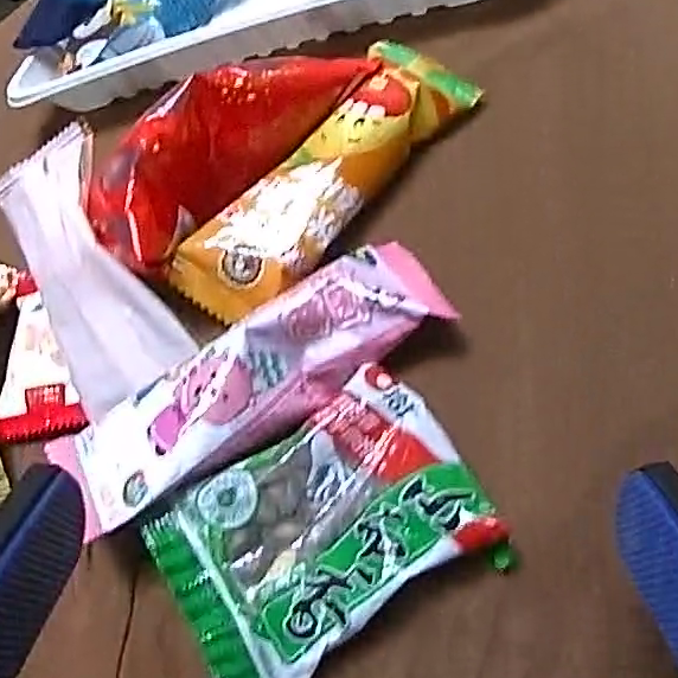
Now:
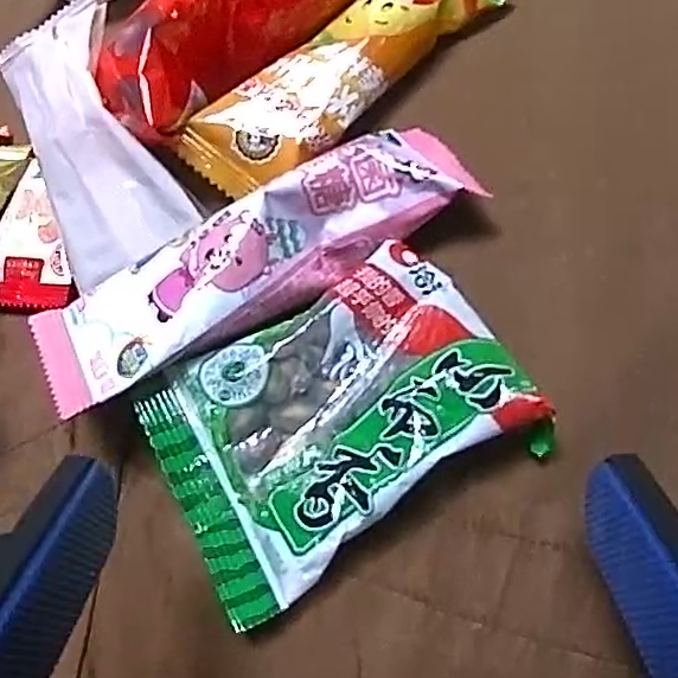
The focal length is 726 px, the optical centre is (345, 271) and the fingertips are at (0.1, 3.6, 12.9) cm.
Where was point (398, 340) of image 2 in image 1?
[374, 464]
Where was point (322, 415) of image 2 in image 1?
[309, 533]
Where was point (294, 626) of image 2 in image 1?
out of view
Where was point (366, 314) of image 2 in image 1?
[345, 439]
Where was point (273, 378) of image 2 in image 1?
[263, 502]
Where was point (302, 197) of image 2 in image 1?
[281, 330]
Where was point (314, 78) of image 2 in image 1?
[292, 202]
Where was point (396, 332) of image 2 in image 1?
[372, 455]
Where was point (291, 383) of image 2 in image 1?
[279, 505]
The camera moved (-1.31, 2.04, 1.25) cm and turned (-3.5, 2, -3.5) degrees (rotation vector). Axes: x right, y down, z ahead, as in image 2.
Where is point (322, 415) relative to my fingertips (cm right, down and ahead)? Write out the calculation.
Match in image 1: (309, 533)
Lens distortion: too large to triangulate
Depth by eye ≈ 15.0 cm
Right of the camera = (x - centre x) · depth / focal length = (322 - 345) · 15.0 / 726 = -0.5 cm
Down from the camera = (y - centre y) · depth / focal length = (415 - 271) · 15.0 / 726 = 3.0 cm
From the fingertips = (right, down, depth) - fingertips = (-0.5, 3.0, 15.0) - (0.1, 3.6, 12.9) = (-0.6, -0.6, 2.1) cm
If I closed now, would that point be between the fingertips? no
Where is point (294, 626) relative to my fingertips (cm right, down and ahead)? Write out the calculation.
Match in image 1: out of view, so can't triangulate
Depth by eye ≈ 13.4 cm
Right of the camera ≈ -1.0 cm
Down from the camera ≈ 7.2 cm
From the fingertips = (right, down, depth) - fingertips = (-1.0, 7.2, 13.4) - (0.1, 3.6, 12.9) = (-1.1, 3.6, 0.5) cm
If I closed now, would that point be between the fingertips? no
